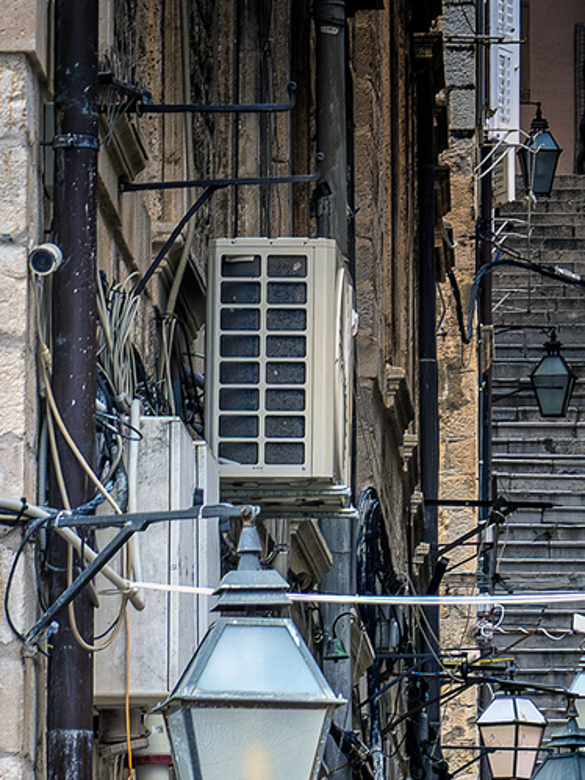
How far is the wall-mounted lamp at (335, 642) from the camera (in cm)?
1800.0
